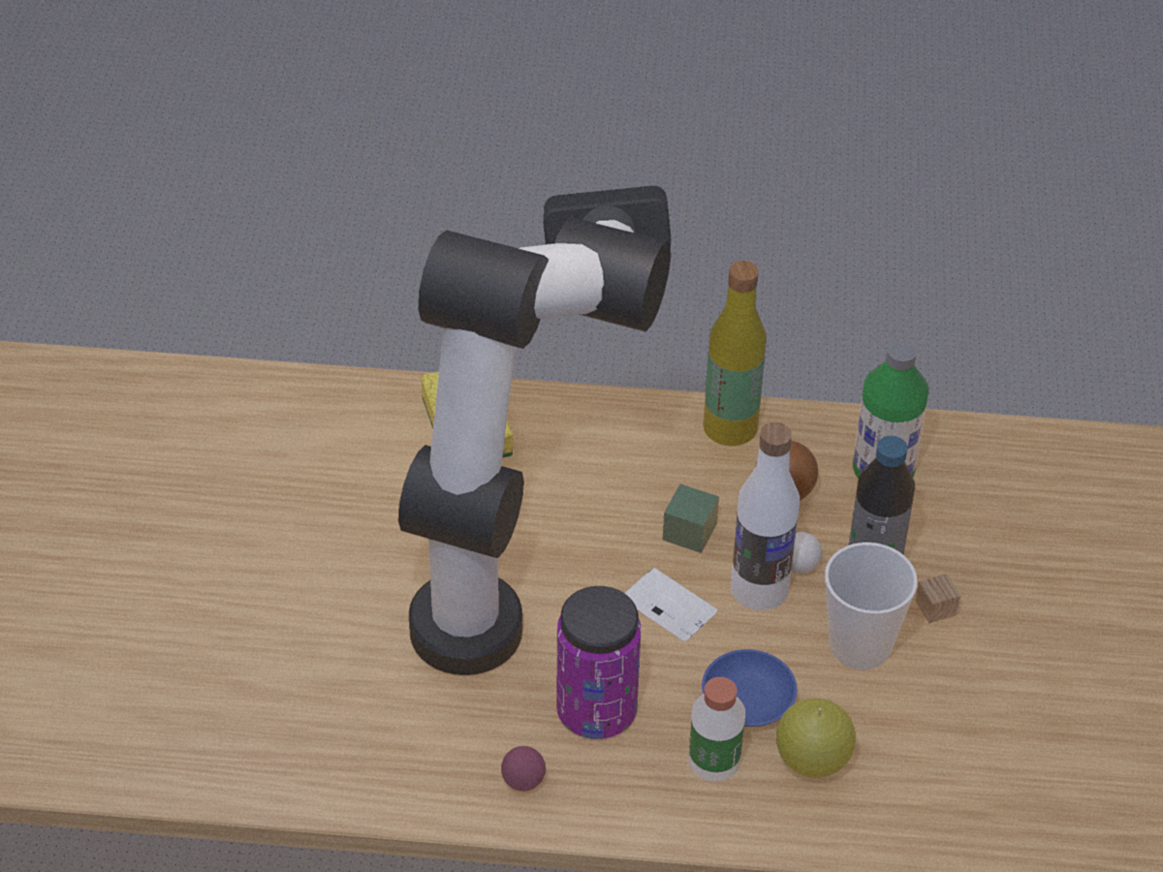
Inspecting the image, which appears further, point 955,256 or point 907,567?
point 955,256

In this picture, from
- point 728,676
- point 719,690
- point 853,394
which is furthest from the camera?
point 853,394

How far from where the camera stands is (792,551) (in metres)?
2.40

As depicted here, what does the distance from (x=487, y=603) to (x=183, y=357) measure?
546mm

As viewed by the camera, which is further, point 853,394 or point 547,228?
point 853,394

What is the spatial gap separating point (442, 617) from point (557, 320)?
1312mm

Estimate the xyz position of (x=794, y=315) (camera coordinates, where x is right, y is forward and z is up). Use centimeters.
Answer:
(32.2, 363.8, 18.2)

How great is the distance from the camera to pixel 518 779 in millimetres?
2264

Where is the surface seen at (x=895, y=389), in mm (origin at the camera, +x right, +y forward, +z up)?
(322, 2465, 47)

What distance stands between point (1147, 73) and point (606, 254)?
2121mm

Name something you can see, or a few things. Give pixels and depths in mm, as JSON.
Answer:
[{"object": "block", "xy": [937, 598], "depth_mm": 2420}]

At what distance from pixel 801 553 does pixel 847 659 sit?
0.13m

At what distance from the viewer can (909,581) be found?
2354 millimetres

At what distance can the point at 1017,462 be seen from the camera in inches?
102.01

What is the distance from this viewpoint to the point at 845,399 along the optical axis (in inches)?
138.50

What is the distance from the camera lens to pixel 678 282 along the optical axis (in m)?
3.68

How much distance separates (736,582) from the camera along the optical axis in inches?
96.05

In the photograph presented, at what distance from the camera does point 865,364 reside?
356.8 cm
